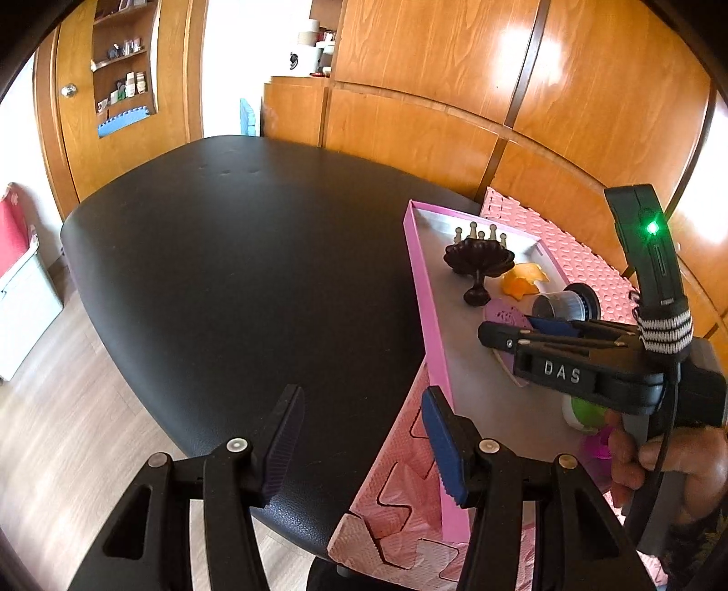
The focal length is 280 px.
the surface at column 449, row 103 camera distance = 0.40 metres
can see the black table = Yes
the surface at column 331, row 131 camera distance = 0.55 metres
